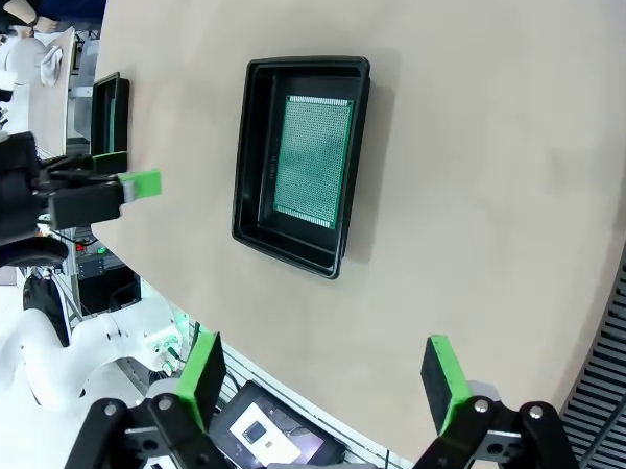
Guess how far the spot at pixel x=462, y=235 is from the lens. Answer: approx. 0.274 metres
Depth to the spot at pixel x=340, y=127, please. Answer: approx. 0.326 metres
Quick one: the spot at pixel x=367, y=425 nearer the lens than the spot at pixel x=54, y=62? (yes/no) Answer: yes
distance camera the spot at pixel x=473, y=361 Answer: approx. 0.281 metres
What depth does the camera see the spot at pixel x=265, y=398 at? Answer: approx. 0.670 metres
